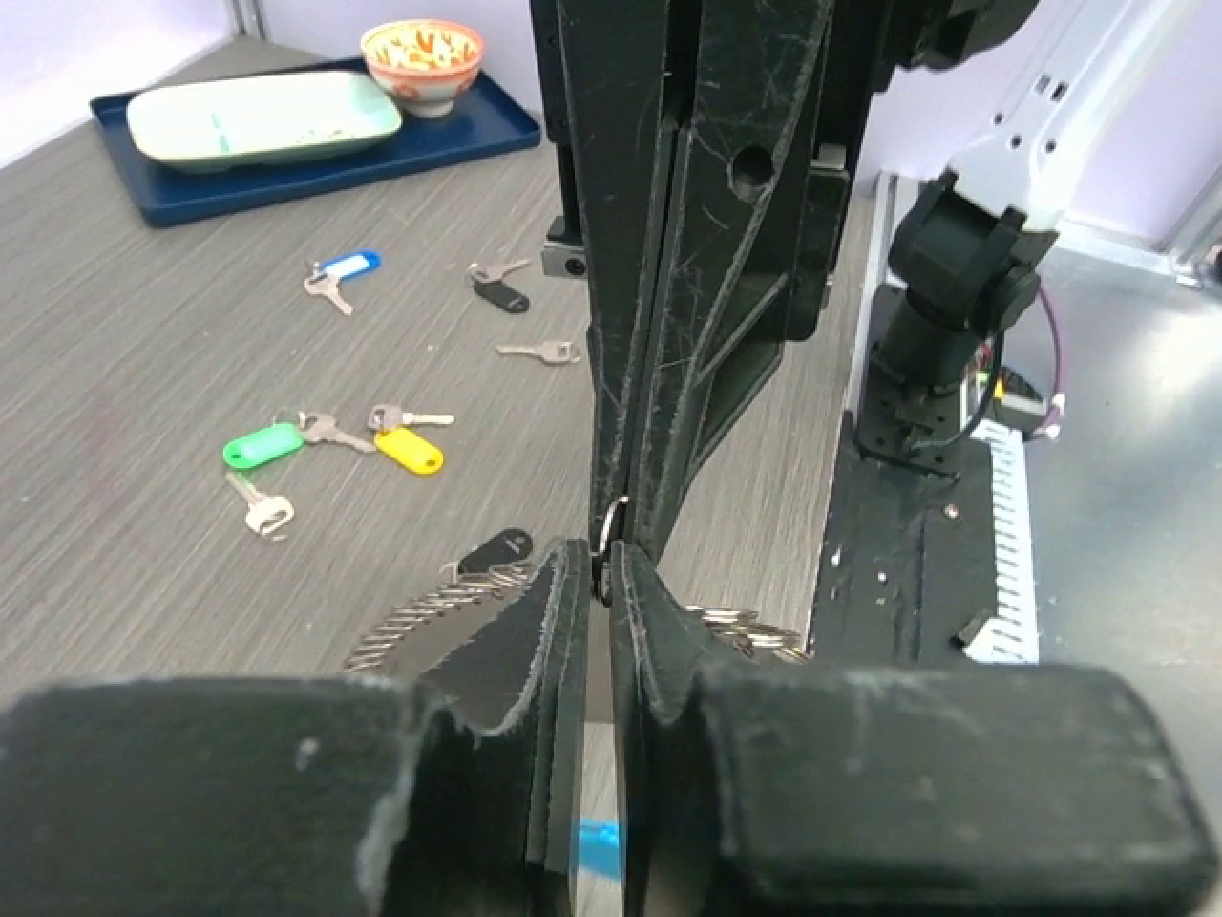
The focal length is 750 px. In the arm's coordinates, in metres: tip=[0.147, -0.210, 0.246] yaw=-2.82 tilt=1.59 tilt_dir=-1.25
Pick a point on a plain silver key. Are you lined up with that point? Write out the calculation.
Plain silver key: pixel (554, 352)
Spot straight below the gripper: (552, 853)
Error right in the image ≈ -0.013 m
Error up in the image ≈ 0.323 m
Image right, in the arm's axes = (cos(yaw), sin(yaw)) = (cos(-2.82), sin(-2.82)) = (-0.949, -0.316)
Image up, in the arm's axes = (-sin(yaw), cos(yaw)) = (0.316, -0.949)
Move = error right × image right + error up × image up = -0.013 × (-0.949, -0.316) + 0.323 × (0.316, -0.949) = (0.114, -0.302) m
Goal = tip + move = (0.147, -0.210) + (0.114, -0.302) = (0.261, -0.512) m
Distance to move = √(0.114² + (-0.302)²) = 0.323 m
Lined up (within 0.02 m)? 0.323 ≥ 0.02, so no
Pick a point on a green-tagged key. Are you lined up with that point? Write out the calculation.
Green-tagged key: pixel (260, 447)
Spot straight below the gripper: (552, 853)
Error right in the image ≈ -0.183 m
Error up in the image ≈ 0.213 m
Image right, in the arm's axes = (cos(yaw), sin(yaw)) = (cos(-2.82), sin(-2.82)) = (-0.949, -0.316)
Image up, in the arm's axes = (-sin(yaw), cos(yaw)) = (0.316, -0.949)
Move = error right × image right + error up × image up = -0.183 × (-0.949, -0.316) + 0.213 × (0.316, -0.949) = (0.241, -0.144) m
Goal = tip + move = (0.147, -0.210) + (0.241, -0.144) = (0.388, -0.354) m
Distance to move = √(0.241² + (-0.144)²) = 0.281 m
Lined up (within 0.02 m)? 0.281 ≥ 0.02, so no
